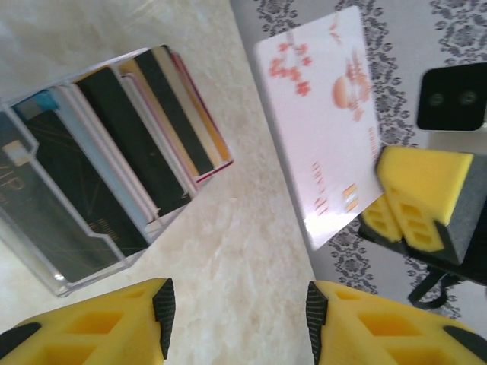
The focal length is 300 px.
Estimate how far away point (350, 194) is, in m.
0.13
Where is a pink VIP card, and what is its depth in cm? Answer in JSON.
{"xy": [313, 66], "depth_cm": 10.7}
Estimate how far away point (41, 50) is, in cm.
20.0
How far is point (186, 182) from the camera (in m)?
0.19
